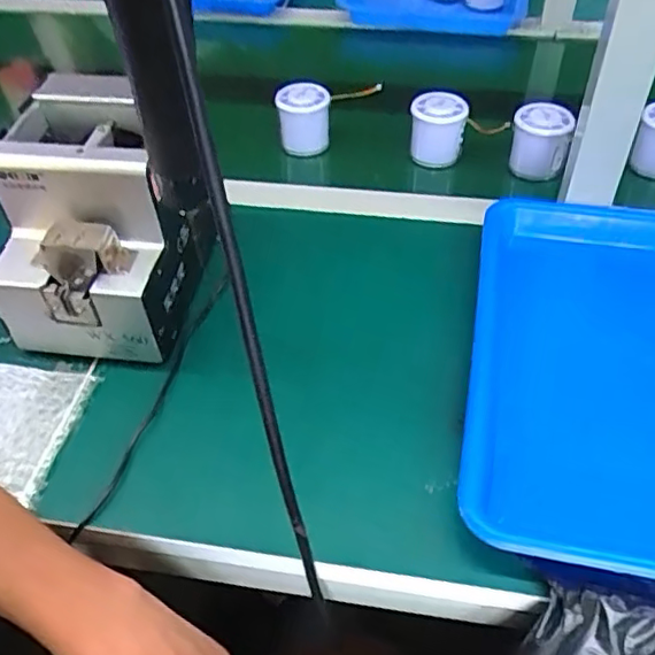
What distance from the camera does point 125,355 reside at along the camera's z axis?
50.6 centimetres

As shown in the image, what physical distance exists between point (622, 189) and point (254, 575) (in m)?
0.553

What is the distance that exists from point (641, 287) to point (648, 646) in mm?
340

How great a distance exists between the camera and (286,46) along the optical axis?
1.098 metres

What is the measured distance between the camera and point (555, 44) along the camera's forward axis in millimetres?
941

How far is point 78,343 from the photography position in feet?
1.660

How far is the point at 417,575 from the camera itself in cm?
39.1

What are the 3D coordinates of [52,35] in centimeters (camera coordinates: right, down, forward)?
(-65.3, -69.4, 154.9)

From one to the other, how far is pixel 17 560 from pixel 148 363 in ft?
0.587

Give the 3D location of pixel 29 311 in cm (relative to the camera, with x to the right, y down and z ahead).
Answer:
(-22.4, -1.2, 49.1)

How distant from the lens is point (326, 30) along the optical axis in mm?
1074

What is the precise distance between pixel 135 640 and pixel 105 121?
14.94 inches

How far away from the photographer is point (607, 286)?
61.8cm

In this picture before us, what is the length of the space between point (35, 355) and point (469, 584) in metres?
0.372

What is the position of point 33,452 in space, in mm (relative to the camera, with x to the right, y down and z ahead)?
(-206, 88, 459)

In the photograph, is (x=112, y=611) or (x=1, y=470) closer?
(x=112, y=611)

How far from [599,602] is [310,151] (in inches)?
20.75

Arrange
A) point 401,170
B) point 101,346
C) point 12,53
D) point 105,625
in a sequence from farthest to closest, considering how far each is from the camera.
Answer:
point 12,53, point 401,170, point 101,346, point 105,625

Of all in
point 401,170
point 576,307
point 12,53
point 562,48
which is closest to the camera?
point 576,307

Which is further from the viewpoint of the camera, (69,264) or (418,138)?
(418,138)

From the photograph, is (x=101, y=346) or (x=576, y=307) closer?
(x=101, y=346)

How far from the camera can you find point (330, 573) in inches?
15.93

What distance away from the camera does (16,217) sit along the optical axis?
496 millimetres
